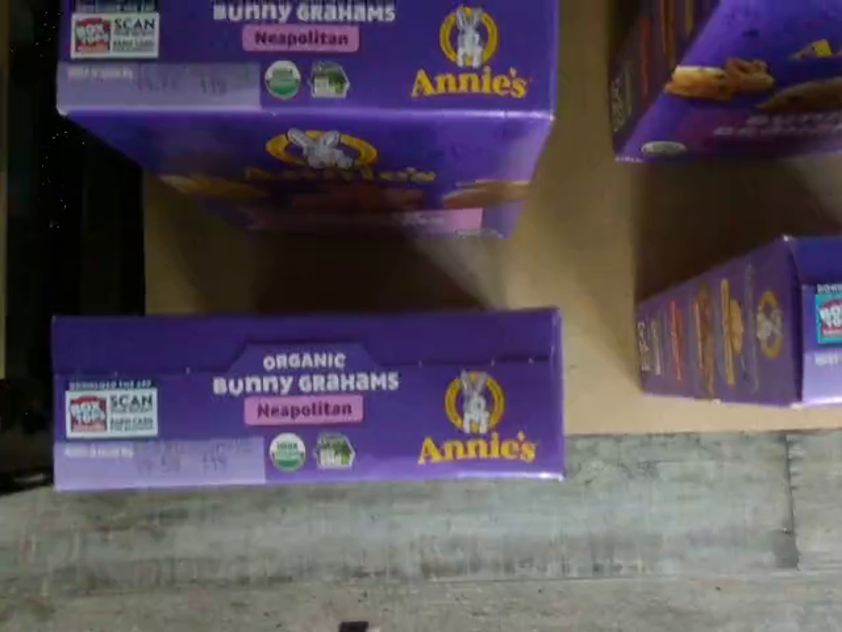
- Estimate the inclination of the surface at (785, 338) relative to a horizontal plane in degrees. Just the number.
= 88
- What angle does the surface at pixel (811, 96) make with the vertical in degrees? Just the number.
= 2
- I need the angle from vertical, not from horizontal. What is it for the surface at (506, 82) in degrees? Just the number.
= 81
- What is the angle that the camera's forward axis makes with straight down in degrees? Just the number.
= 8
